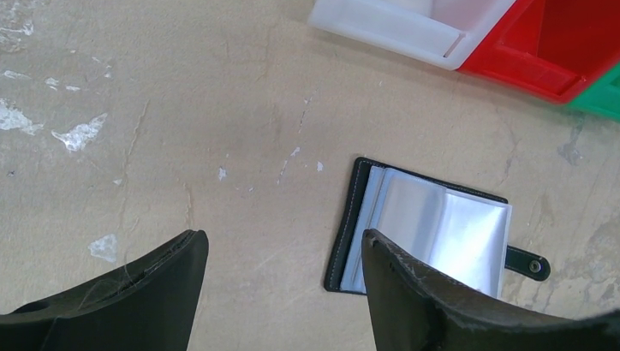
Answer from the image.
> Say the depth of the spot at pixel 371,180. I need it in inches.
11.0 inches
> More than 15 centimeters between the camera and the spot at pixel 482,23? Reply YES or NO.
YES
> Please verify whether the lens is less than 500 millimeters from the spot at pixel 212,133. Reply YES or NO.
YES
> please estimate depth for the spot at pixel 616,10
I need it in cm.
28.7 centimeters
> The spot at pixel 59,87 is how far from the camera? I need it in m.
0.209 meters
